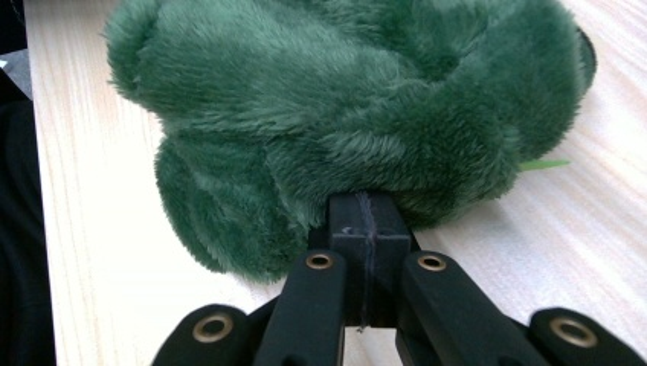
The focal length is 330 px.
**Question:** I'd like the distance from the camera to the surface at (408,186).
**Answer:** 83 mm.

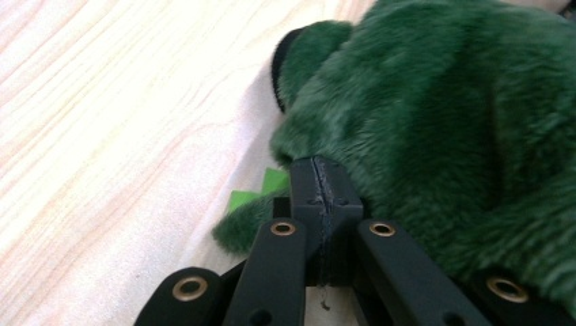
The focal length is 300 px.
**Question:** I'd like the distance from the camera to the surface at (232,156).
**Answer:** 137 mm.

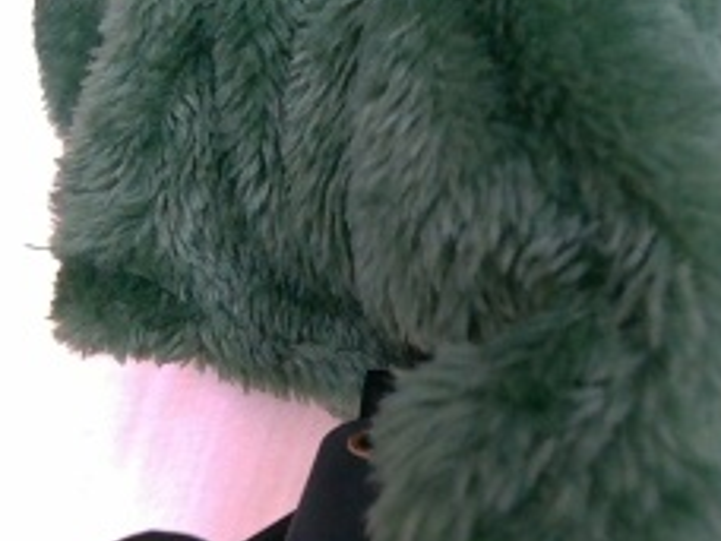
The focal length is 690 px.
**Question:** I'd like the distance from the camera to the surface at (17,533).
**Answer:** 184 mm.

